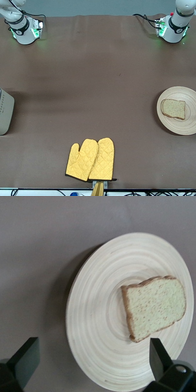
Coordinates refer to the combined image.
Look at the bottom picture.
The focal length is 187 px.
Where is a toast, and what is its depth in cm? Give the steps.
Position in the image: (155, 307)
Edges: (147, 279), (161, 330)
Span in the image = sqrt((161 - 147)^2 + (330 - 279)^2) = 53 px
Physical span: about 11.1 cm
Depth = focal length * physical span / span in the image = 187 * 11.1 / 53 = 39.2 cm
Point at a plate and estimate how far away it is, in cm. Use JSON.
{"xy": [100, 319], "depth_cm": 33.9}
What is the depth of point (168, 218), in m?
0.438
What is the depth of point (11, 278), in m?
0.281
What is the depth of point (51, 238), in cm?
30.7
